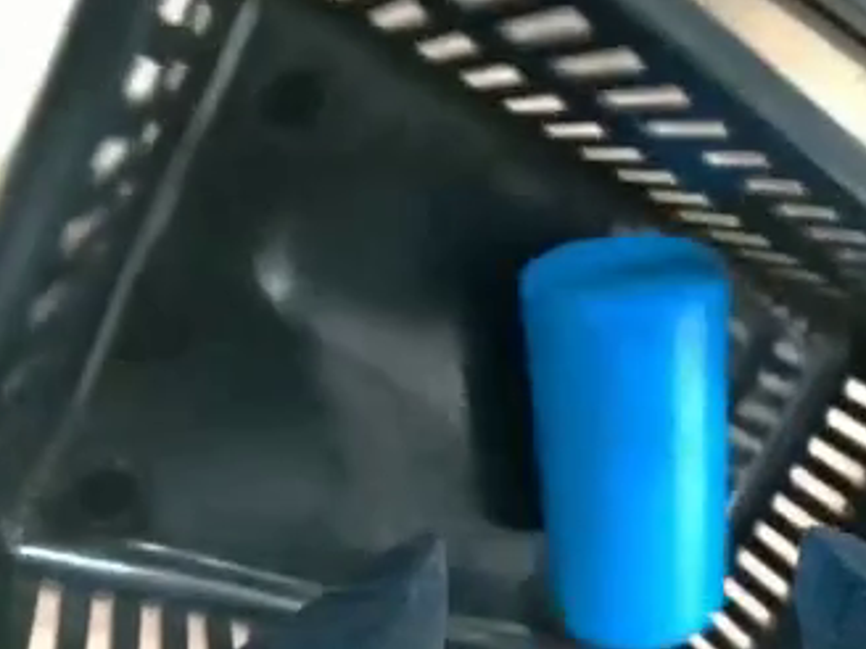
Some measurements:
[request] Give the distance from the end effector fingertips to the blue cylinder @ <629, 444>. In mm, please. No need to be exact. Answer in JSON.
[reply] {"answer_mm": 29}
[request] Give the distance from the end effector fingertips to the black bin @ <217, 339>. In mm, please. No need to be exact. Answer in JSON.
[reply] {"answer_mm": 66}
